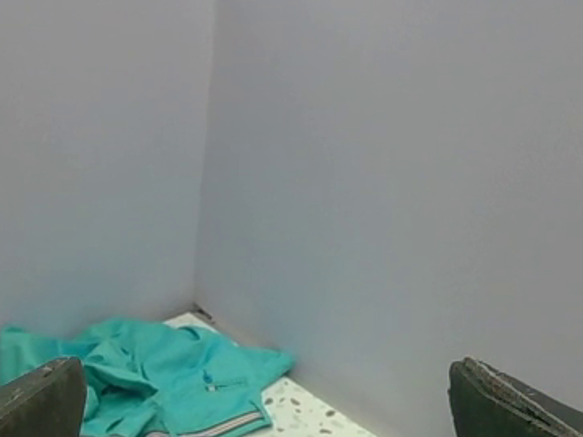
Query: Estimate how far from the lens the spot at pixel column 117, row 181 is. [millimeters]
Result: The camera is 1066 mm from the spot at pixel column 117, row 181.
Query: How much distance separates the camera from the spot at pixel column 233, row 283 (millimeters)?
Result: Around 1193 mm.
Query: camera to the spot at pixel column 377, row 228 distance pls
[millimeters]
Result: Roughly 943 mm.
Query: Is the spot at pixel column 297, row 95 at less than 500 mm from the camera? Return a boolean.
Result: False
